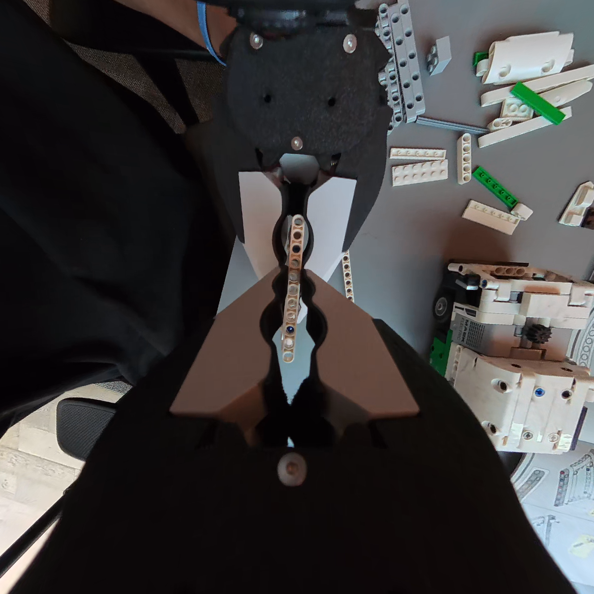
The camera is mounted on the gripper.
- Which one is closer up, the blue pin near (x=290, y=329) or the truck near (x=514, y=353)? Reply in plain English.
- Between the blue pin near (x=290, y=329) and the truck near (x=514, y=353), the one that comes first in depth is the blue pin.
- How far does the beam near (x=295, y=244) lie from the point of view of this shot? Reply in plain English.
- In camera coordinates, the beam near (x=295, y=244) has a depth of 14.4 cm.
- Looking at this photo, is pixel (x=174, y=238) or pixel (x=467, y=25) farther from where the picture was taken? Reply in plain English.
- Seen from the camera, of pixel (x=174, y=238) and pixel (x=467, y=25) the further one is pixel (x=174, y=238).
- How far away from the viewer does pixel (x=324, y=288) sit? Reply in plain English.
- Measured from the camera, pixel (x=324, y=288) is 11.4 cm away.
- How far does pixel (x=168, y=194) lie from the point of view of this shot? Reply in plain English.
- The distance from the camera to pixel (x=168, y=194) is 28.7 cm.
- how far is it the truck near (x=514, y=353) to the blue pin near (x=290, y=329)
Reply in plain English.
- Between the truck near (x=514, y=353) and the blue pin near (x=290, y=329), the distance is 16.5 cm.
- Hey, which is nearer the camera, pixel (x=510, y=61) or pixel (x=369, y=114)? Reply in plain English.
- In the depth comparison of pixel (x=510, y=61) and pixel (x=369, y=114), the closer one is pixel (x=369, y=114).
